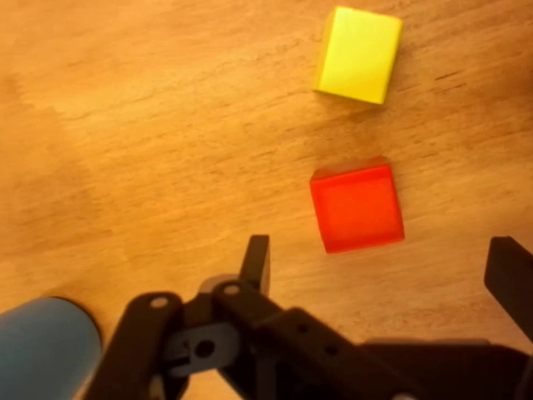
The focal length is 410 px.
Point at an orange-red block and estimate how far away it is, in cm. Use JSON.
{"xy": [354, 195], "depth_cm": 18.1}
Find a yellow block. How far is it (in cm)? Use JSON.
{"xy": [361, 34], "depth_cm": 16.6}
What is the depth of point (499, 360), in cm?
9.1
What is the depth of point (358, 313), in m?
0.227
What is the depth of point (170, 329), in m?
0.100
